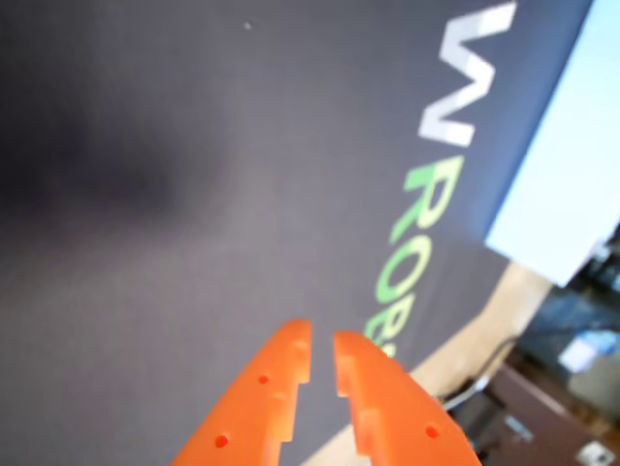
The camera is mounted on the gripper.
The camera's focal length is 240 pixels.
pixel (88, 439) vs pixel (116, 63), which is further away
pixel (88, 439)
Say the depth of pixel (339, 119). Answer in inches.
6
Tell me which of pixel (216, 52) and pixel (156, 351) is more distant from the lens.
pixel (156, 351)
